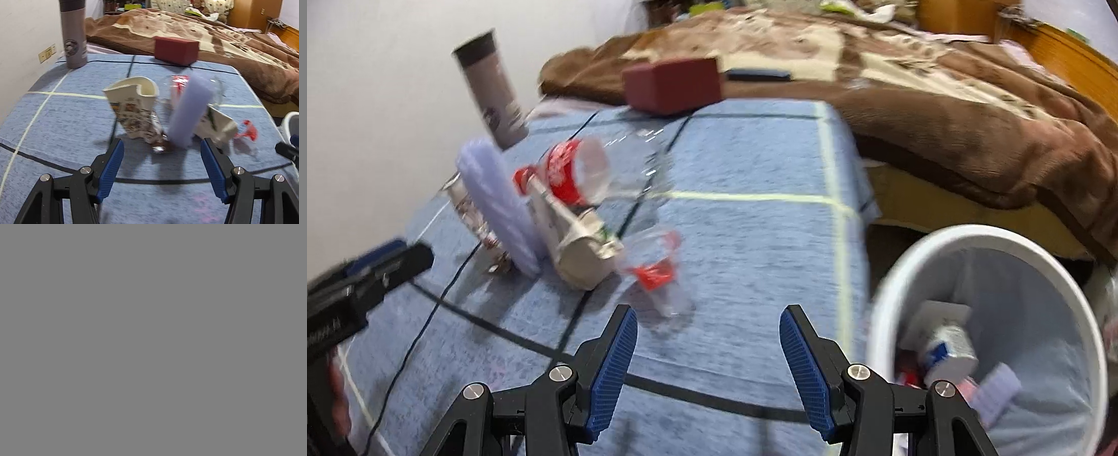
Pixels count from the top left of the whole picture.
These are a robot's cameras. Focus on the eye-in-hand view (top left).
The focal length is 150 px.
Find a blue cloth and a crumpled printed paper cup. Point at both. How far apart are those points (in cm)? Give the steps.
Blue cloth: at (42, 129), depth ≈ 18.9 cm
Crumpled printed paper cup: at (134, 109), depth ≈ 19.0 cm
Difference across the image ≈ 17.0 cm
Depth difference = 19.0 − 18.9 = 0.1 cm
Straight-line distance = √(difference across the image² + depth difference²) = √(17.0² + 0.1²) = 17.0 cm
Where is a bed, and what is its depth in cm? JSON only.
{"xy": [249, 51], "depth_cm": 82.9}
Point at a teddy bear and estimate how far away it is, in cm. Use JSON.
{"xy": [198, 4], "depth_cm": 206.9}
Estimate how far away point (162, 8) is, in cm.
221.8
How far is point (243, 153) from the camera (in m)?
0.20
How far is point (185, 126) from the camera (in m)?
0.17
